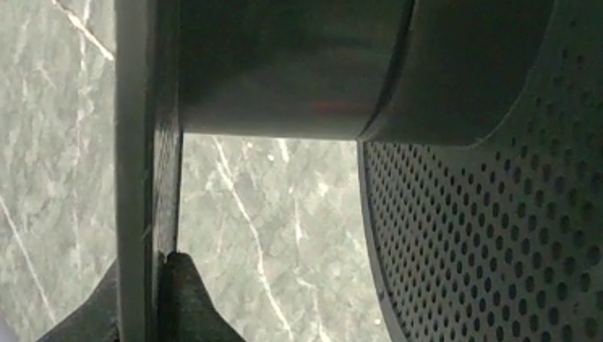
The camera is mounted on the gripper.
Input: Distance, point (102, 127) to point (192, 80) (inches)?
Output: That's roughly 14.3 in.
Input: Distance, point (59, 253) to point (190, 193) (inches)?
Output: That's roughly 6.1 in.
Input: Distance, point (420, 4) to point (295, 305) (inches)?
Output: That's roughly 11.6 in.
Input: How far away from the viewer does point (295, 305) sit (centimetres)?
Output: Roughly 40.4 cm.
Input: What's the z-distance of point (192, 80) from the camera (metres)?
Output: It's 0.128 m away.
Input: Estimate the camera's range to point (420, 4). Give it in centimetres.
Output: It's roughly 13.2 cm from the lens.
